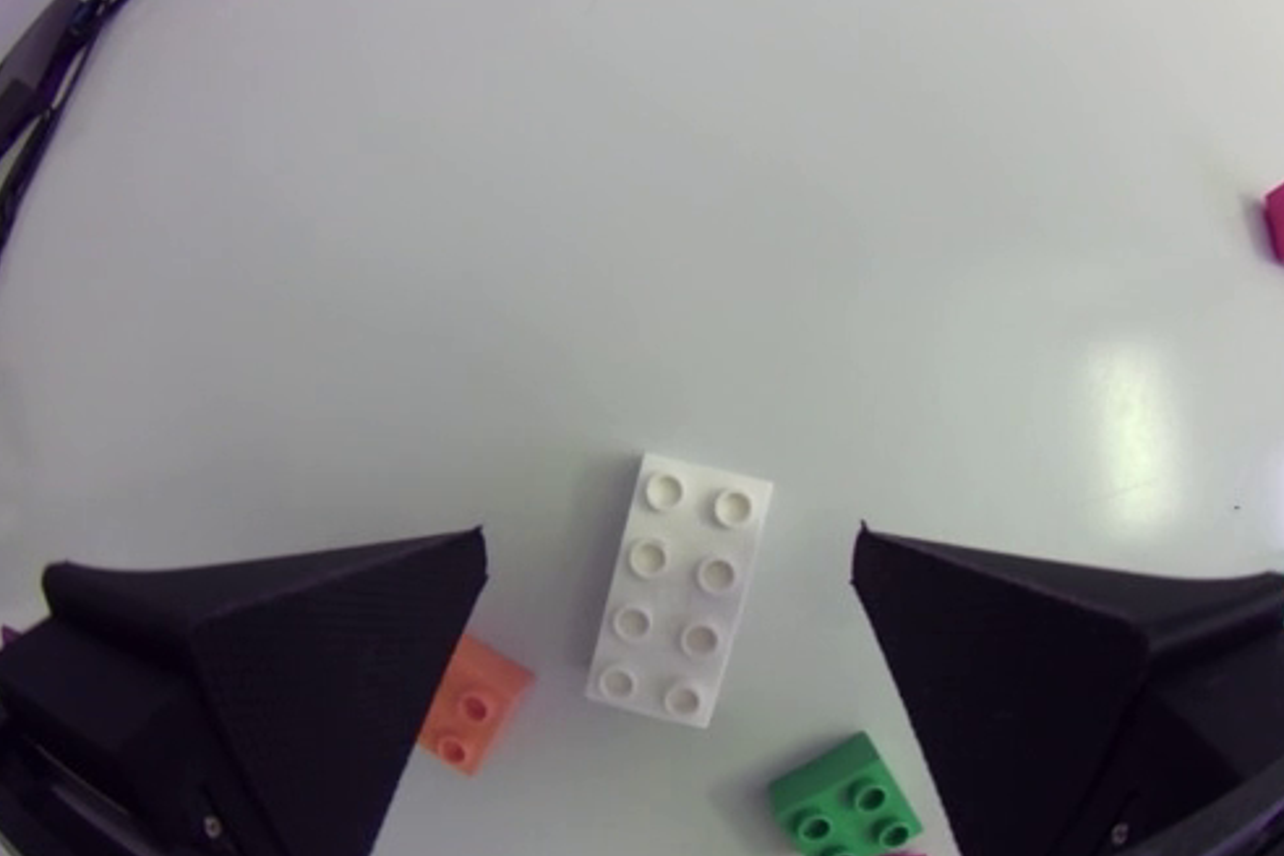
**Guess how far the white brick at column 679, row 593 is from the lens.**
About 0.141 m.

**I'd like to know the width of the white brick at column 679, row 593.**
0.034 m, roughly.

